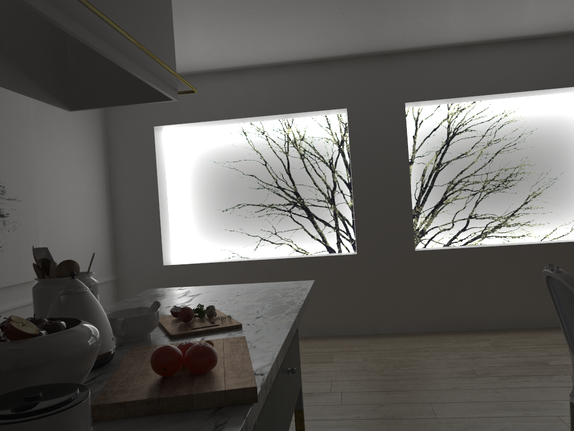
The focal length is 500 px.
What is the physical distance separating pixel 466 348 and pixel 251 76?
9.29ft

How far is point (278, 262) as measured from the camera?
172 inches

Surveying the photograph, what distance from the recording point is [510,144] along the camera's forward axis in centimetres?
451

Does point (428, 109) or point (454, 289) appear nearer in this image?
point (454, 289)

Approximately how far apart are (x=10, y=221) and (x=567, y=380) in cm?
349

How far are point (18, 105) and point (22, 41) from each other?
201cm

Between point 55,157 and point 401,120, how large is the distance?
2.77 metres

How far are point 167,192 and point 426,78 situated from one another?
2.63 metres

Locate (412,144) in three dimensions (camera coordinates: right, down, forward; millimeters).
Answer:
(1169, -659, 4618)

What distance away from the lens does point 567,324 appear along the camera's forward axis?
1.75 meters

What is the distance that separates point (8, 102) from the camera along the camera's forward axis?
318 cm

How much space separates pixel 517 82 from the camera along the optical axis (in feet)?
13.5

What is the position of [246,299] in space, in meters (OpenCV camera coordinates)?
(-0.17, 0.35, 2.06)

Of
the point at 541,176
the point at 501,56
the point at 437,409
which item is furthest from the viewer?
the point at 541,176

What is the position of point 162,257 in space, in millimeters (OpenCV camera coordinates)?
(-1128, 378, 4497)

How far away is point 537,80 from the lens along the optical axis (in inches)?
161

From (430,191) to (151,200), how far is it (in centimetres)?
256

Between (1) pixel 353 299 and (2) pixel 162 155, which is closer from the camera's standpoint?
(1) pixel 353 299

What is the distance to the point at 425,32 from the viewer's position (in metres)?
3.78

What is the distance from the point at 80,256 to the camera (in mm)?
3974

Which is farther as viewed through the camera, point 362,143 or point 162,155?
point 162,155

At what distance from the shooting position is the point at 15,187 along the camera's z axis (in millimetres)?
3191

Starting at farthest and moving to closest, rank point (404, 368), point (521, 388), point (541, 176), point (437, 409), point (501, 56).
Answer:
point (541, 176), point (501, 56), point (404, 368), point (521, 388), point (437, 409)
